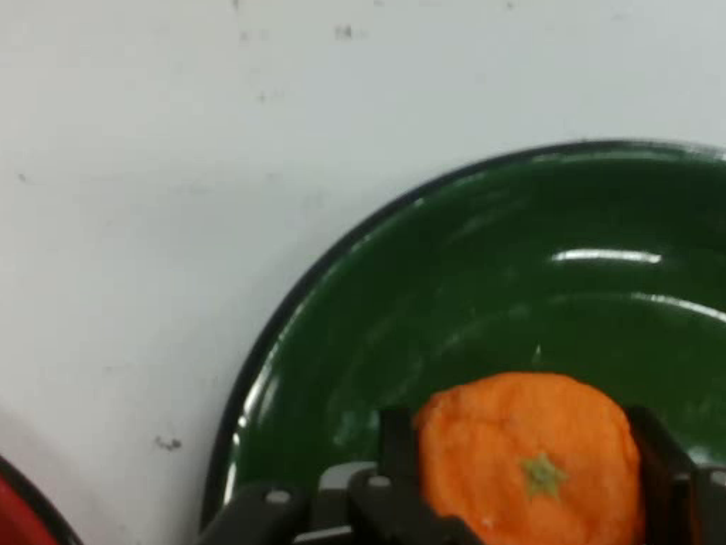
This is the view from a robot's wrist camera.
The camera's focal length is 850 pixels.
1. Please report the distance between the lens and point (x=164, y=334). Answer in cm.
25.4 cm
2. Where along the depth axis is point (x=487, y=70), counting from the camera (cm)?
29.7 cm
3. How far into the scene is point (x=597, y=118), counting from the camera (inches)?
11.3 in
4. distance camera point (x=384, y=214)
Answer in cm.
24.0 cm
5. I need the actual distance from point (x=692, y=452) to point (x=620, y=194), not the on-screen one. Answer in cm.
7.5 cm
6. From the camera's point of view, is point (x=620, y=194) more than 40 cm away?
no
